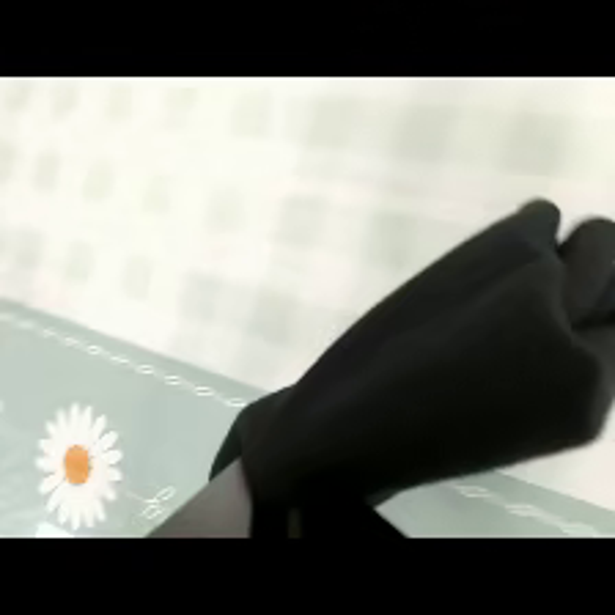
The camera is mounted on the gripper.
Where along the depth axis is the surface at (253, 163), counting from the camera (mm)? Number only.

550

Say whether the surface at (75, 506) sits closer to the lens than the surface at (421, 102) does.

no

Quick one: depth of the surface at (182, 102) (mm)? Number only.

588

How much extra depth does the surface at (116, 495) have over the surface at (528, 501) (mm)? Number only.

194

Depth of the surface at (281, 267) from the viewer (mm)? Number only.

537

